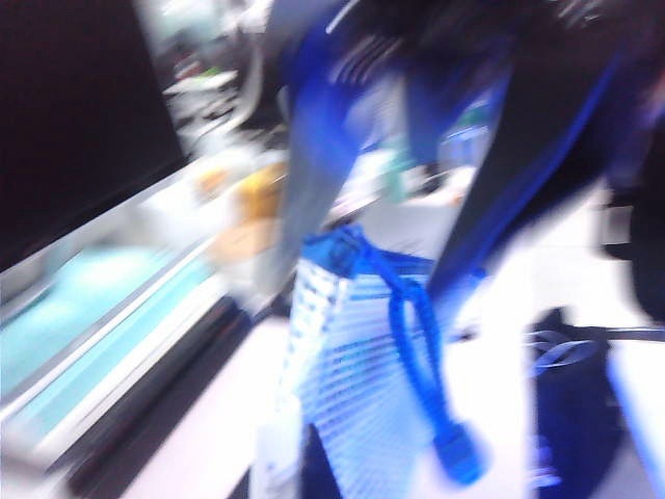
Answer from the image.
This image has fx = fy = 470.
Prompt: Tell me the distance between the camera and the small white tag at 275,451. A rough figure will do.
Response: about 8 centimeters

Prompt: whats closer to the camera the spot at 3,122 or the spot at 619,120
Response: the spot at 619,120

Prompt: Taking 20 centimeters as the threshold, is the spot at 615,84 beyond it from the camera?
Response: no

Prompt: Based on this photo, what's the distance between the spot at 173,267 and the small white tag at 275,451? A rough figure will do.
Response: about 50 centimeters

Prompt: I need to know which is nearer the camera, the spot at 372,184 or the spot at 620,257.
Response: the spot at 372,184

